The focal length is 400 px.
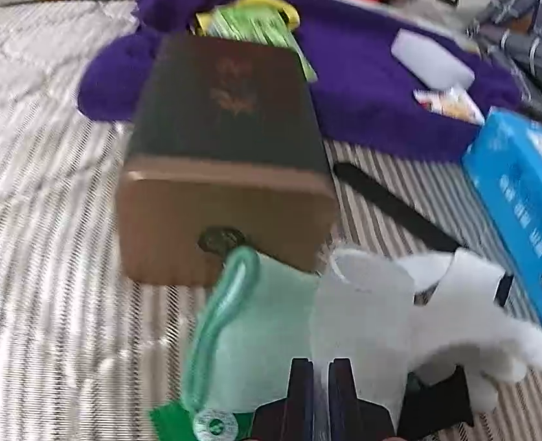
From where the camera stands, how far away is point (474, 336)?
0.483 feet

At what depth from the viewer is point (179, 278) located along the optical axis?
0.543 feet

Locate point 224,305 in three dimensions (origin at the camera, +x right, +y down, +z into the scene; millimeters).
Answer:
(-18, 31, 144)

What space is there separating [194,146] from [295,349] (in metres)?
0.08

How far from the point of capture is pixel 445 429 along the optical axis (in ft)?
0.49

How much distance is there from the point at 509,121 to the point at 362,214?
13.7cm

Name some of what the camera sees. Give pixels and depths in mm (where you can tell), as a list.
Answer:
- black strip (390,208): 235 mm
- thin clear plastic film (357,312)
- green mesh pouch (247,331)

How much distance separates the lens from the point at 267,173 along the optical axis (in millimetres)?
135

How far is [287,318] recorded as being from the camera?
14.1 cm

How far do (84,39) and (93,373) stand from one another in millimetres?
290

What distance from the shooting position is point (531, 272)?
0.696 ft

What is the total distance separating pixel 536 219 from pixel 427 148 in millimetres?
95

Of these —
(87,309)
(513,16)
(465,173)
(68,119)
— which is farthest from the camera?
(513,16)

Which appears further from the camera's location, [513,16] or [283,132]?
[513,16]

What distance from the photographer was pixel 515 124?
242 millimetres

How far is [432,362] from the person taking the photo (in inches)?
5.94

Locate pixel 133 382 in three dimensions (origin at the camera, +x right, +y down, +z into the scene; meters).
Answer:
(-0.055, 0.061, 0.140)

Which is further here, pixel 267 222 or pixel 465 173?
pixel 465 173
